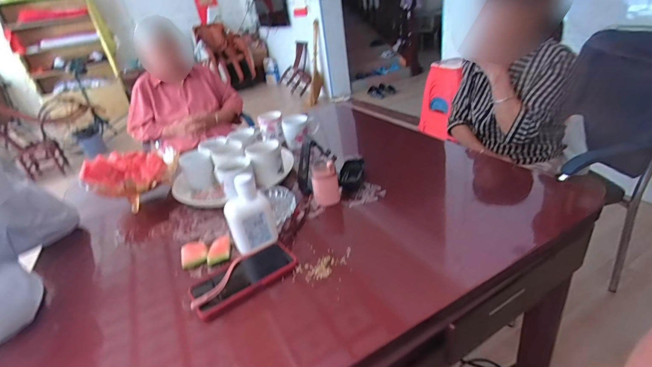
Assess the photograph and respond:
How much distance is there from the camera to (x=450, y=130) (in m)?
1.196

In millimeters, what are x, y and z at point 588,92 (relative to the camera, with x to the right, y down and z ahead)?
(884, -306, 1107)

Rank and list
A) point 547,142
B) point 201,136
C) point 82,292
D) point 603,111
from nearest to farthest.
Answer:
point 82,292
point 547,142
point 603,111
point 201,136

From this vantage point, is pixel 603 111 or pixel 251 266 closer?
pixel 251 266

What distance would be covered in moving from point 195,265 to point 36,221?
0.370 metres

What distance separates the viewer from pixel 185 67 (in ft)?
5.571

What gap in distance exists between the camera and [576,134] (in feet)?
4.041

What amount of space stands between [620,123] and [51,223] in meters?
1.788

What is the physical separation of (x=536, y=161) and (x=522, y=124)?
0.170 metres

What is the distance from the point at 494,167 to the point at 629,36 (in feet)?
1.727

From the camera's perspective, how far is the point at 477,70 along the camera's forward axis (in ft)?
3.474

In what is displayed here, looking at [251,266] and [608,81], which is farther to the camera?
[608,81]

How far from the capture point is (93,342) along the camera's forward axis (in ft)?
2.491

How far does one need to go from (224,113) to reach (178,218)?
1028 mm

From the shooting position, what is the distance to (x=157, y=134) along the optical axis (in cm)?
154.4

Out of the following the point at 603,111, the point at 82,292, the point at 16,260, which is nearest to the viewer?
the point at 16,260

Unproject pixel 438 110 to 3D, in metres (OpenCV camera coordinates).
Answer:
(0.750, -0.488, 2.189)

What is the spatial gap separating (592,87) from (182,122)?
5.249 ft

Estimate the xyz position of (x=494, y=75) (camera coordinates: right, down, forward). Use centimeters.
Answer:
(49.4, -31.7, 96.2)

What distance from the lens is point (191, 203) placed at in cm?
75.0

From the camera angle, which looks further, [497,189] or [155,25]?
[155,25]

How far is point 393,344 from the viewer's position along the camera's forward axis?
1.379 feet

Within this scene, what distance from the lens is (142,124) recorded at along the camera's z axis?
5.031ft
